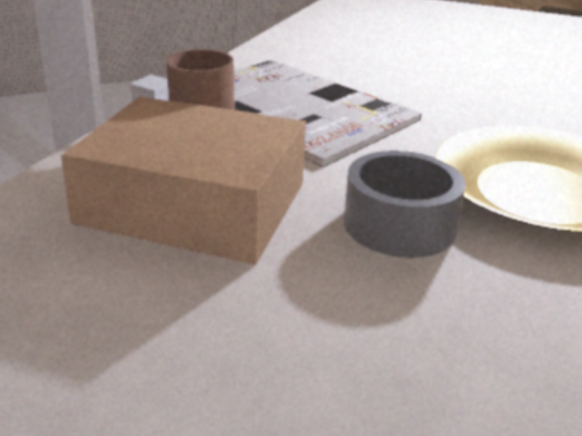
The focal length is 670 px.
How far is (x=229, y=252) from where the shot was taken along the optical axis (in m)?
0.525

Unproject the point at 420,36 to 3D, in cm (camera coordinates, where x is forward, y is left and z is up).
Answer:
(104.1, -20.2, 28.5)

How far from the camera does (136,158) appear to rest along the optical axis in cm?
52.4

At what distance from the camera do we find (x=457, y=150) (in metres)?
0.665

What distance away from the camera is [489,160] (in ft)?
2.214

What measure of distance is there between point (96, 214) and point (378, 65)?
1.687 feet

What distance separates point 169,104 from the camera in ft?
2.027

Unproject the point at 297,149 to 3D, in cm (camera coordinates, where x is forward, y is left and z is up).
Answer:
(58.6, -0.6, 6.1)

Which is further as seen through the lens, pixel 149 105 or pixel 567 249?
pixel 149 105

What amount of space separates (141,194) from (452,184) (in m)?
0.252

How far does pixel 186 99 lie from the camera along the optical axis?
0.623 meters

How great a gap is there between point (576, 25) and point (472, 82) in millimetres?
359

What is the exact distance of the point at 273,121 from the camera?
592 millimetres

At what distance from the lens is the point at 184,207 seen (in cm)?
51.5

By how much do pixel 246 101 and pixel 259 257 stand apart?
0.983 ft

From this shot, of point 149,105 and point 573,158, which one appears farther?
point 573,158
